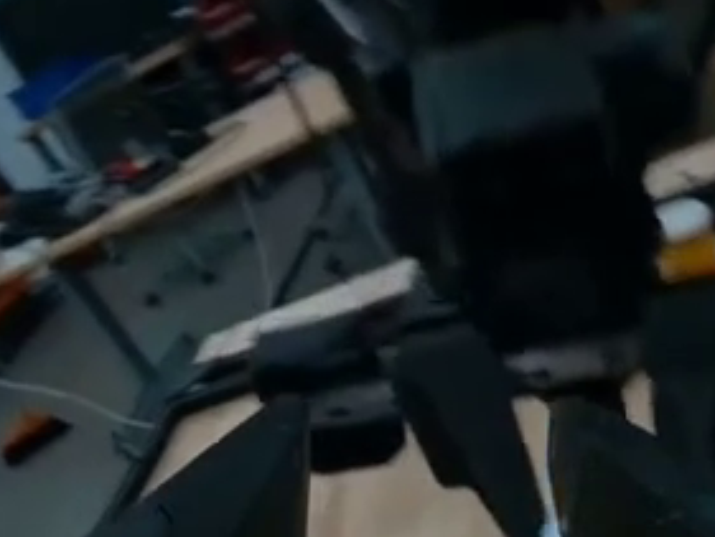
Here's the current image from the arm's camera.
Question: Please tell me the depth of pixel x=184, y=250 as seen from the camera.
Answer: about 417 cm

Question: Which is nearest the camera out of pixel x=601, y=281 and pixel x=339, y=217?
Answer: pixel x=601, y=281

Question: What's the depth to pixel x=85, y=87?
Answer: about 359 cm

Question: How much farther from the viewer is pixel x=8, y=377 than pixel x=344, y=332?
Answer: about 401 cm

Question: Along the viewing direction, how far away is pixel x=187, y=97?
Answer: about 329 cm

